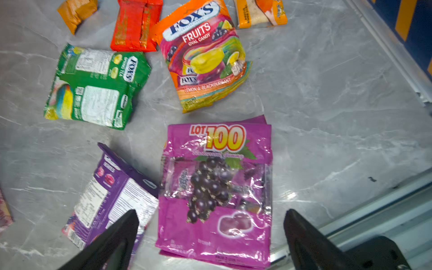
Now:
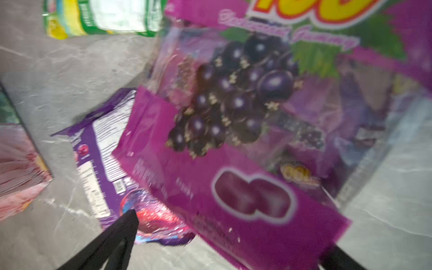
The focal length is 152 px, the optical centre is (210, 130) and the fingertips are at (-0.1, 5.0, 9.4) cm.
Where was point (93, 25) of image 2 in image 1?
[80, 118]
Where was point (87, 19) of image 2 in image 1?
[76, 115]
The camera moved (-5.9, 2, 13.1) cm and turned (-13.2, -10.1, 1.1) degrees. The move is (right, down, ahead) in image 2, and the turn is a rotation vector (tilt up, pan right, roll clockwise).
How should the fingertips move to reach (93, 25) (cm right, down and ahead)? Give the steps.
Match in image 1: (80, 118)
Lens distortion: small
With the camera's turn undone = (80, 118) rotated by (13.2, 10.1, -1.1) degrees = (116, 87)
Disparity in y = 87 - 25 = 62 px
Pixels from centre = 87 - 130 = -43 px
Depth = (focal length × move down - pixels from centre × move ahead) / disparity = (152 × 2 - (-43) × 13.1) / 62 = (304 - (-563.3)) / 62 = 867.3 / 62 = 14.0 cm
Right of the camera ≈ -10.8 cm
Down from the camera ≈ -9.2 cm
Offset = (right, down, depth) - fingertips = (-10.8, -9.2, 14.0) - (-0.1, 5.0, 9.4) = (-10.7, -14.2, 4.6) cm
If I closed now, would that point be between the fingertips? no
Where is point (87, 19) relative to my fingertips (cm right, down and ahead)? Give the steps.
Match in image 1: (76, 115)
Lens distortion: small, but non-square pixels can throw off triangulation
Estimated depth ≈ 14.7 cm
Right of the camera ≈ -12.0 cm
Down from the camera ≈ -10.1 cm
Offset = (right, down, depth) - fingertips = (-12.0, -10.1, 14.7) - (-0.1, 5.0, 9.4) = (-11.9, -15.1, 5.3) cm
If I closed now, would that point be between the fingertips? no
